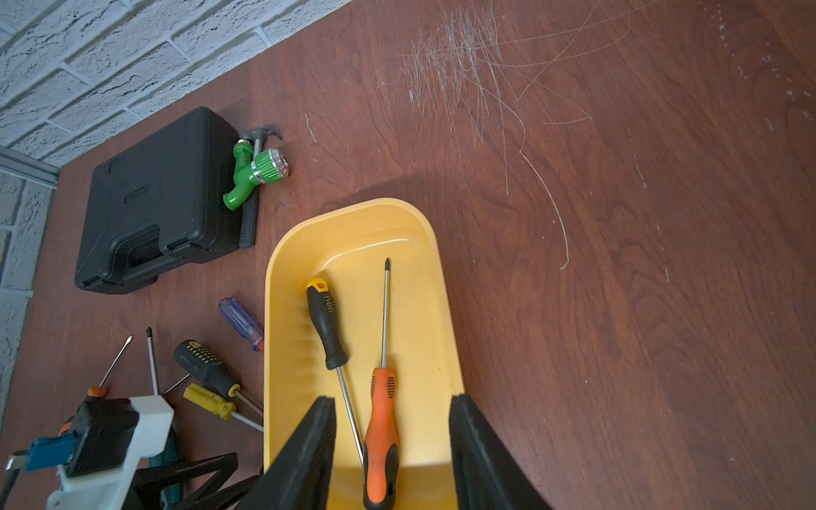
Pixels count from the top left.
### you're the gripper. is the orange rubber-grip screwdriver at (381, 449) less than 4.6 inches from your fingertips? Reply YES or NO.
NO

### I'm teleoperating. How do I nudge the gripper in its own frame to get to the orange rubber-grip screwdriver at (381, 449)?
left 0.5 inches, down 6.4 inches, forward 3.3 inches

